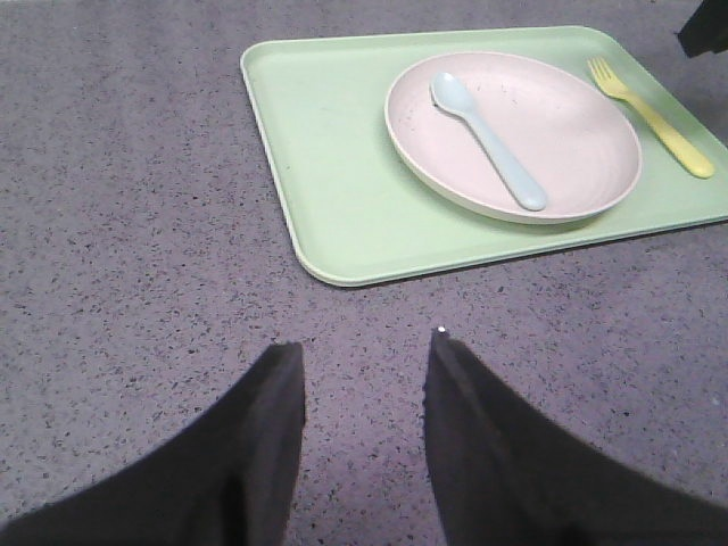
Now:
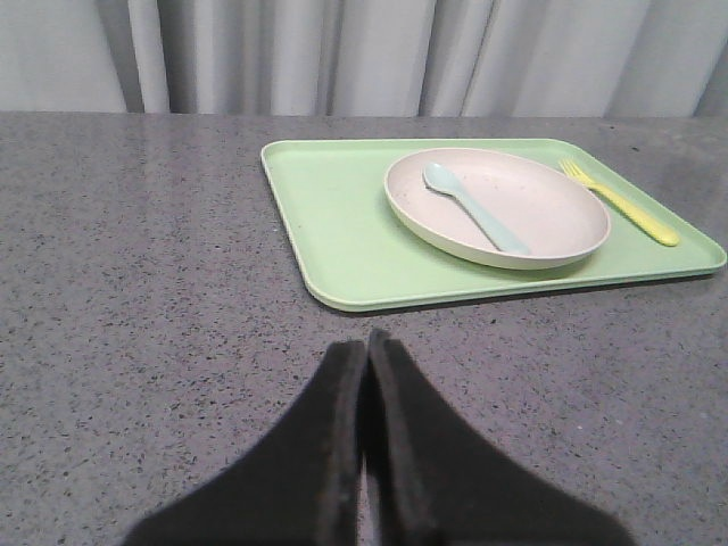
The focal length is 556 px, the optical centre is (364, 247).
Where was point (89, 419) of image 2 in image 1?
[66, 435]
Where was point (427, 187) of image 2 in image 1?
[434, 104]
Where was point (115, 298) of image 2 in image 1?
[84, 275]
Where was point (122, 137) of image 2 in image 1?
[77, 37]
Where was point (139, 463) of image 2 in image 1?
hidden
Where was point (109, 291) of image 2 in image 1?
[77, 266]
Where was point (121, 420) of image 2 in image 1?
[100, 435]
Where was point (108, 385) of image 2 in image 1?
[84, 391]
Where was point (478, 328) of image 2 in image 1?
[484, 299]
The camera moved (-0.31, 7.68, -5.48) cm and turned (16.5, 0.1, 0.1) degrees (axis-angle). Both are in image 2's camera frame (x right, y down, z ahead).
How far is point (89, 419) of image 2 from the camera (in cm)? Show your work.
In image 1: (66, 435)
Lens distortion: small
With the camera's turn undone = (66, 435) rotated by (-16.5, -0.1, -0.1) degrees = (18, 640)
Shift in y = 640 − 419 = 221 px
Pixels from centre = 640 − 247 = 393 px
Depth = (focal length × move down − pixels from centre × move ahead) / shift = (556 × 7.68 − 393 × (-5.48)) / 221 = (4270.08 − (-2153.64)) / 221 = 6423.72 / 221 = 29.1 cm
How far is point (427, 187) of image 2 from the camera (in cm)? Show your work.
In image 1: (434, 104)
Lens distortion: small
With the camera's turn undone = (434, 104) rotated by (-16.5, -0.1, -0.1) degrees = (431, 267)
Shift in y = 267 − 187 = 80 px
Pixels from centre = 267 − 247 = 20 px
Depth = (focal length × move down − pixels from centre × move ahead) / shift = (556 × 7.68 − 20 × (-5.48)) / 80 = (4270.08 − (-109.6)) / 80 = 4379.68 / 80 = 54.7 cm
